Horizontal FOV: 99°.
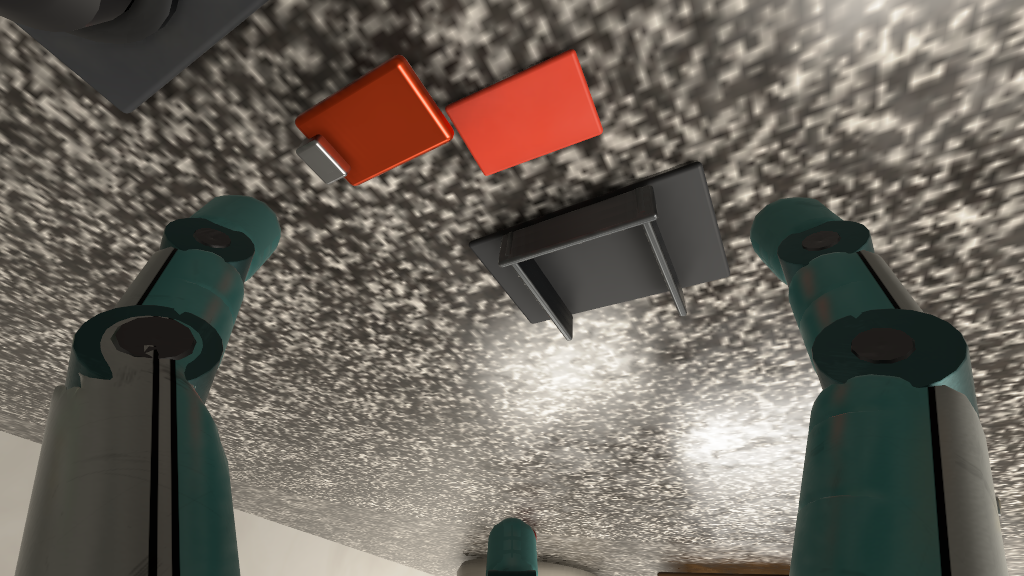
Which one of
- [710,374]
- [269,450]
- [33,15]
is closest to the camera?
[33,15]

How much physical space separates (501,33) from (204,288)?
158mm

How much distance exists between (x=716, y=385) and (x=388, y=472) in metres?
0.490

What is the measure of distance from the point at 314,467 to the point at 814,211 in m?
0.738

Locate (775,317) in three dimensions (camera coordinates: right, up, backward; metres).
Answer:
(0.183, -0.020, -0.305)

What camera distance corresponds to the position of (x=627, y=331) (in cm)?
33.4

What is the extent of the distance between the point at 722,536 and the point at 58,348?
0.935m

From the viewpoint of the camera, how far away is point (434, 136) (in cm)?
18.5

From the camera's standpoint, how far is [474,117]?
211mm

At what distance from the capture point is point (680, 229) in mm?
249

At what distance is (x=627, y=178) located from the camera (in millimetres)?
233

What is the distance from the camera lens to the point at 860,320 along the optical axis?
7.3 centimetres

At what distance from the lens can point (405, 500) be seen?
76.3 cm

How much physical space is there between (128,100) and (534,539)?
11.09 inches

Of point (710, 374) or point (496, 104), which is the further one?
point (710, 374)

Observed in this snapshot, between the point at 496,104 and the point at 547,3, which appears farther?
the point at 496,104

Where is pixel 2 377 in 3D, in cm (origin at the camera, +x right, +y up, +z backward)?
(-60.7, -10.7, -52.4)

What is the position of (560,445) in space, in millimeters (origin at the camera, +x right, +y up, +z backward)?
(56, -183, -513)

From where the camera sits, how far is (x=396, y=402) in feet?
1.539

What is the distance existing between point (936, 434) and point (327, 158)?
205 mm

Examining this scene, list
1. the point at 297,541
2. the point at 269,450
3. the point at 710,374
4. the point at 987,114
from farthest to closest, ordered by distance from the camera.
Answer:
the point at 297,541 → the point at 269,450 → the point at 710,374 → the point at 987,114

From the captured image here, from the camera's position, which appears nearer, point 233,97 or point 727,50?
point 727,50

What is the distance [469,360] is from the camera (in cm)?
38.9
